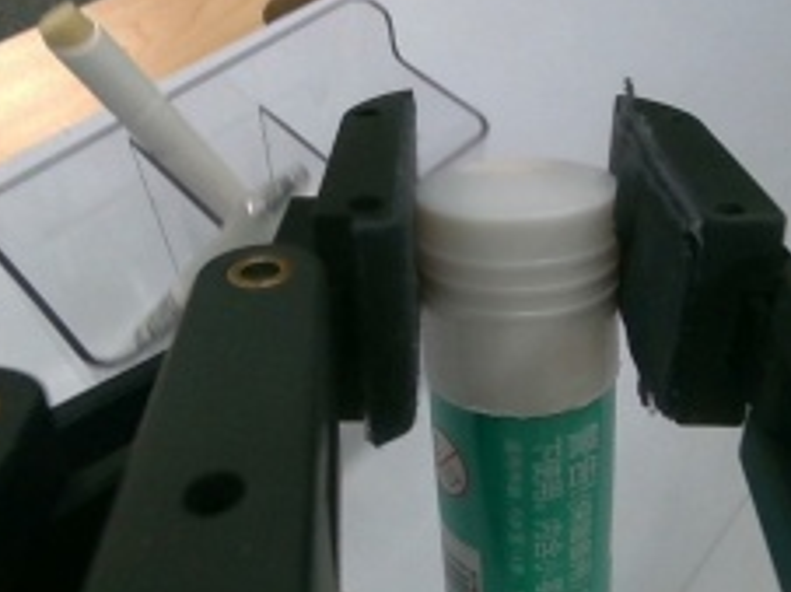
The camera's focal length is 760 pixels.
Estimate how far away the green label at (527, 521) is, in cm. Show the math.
True span ≈ 2.3 cm
Edges: (442, 521), (610, 521)
Apparent span = 610 - 442 = 168 px
Depth = focal length × true span / apparent span = 760 × 2.3 / 168 = 10.4 cm
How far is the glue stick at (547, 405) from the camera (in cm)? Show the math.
True span ≈ 2.4 cm
Edges: (432, 408), (611, 404)
Apparent span = √((611 - 432)² + (408 - 404)²) = 179 px
Depth = focal length × true span / apparent span = 760 × 2.4 / 179 = 10.2 cm
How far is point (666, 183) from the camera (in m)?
0.090
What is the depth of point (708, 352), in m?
0.086
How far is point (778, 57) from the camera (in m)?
0.402
